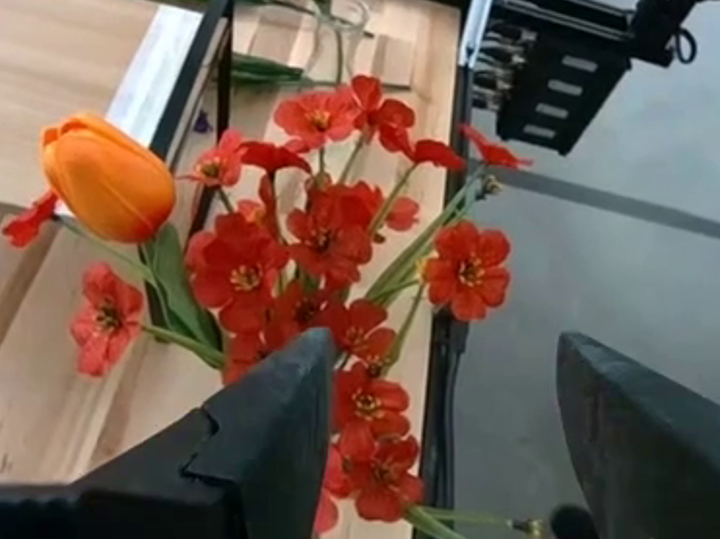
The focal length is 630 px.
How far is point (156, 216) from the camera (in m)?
0.20
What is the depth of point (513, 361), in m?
1.48
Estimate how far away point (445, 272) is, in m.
0.21
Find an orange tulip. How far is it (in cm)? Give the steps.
Location: (109, 179)
Opposite edges: (43, 133), (161, 222)
Size in pixels = √((161 − 43)² + (222 − 133)²) = 148 px
True size ≈ 4.4 cm
Depth = focal length × true size ÷ size in pixels = 630 × 4.4 ÷ 148 = 18.7 cm
